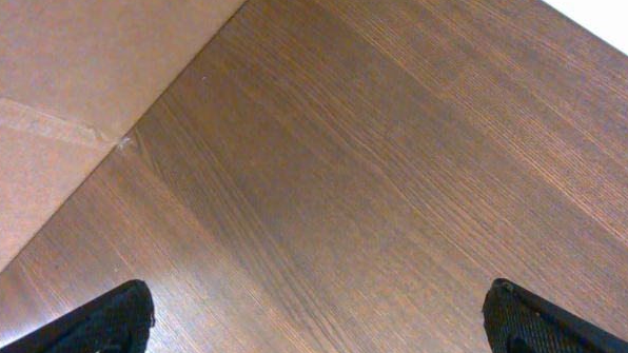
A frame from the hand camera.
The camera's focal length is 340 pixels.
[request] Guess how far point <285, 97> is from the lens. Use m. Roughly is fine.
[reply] 0.39 m
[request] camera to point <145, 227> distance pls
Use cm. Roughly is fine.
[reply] 40 cm
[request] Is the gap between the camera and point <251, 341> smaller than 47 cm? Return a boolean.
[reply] true
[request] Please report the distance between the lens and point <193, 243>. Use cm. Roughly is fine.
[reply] 39 cm
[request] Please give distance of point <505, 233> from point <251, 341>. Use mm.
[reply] 283 mm
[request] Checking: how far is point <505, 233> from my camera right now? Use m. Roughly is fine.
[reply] 0.33 m
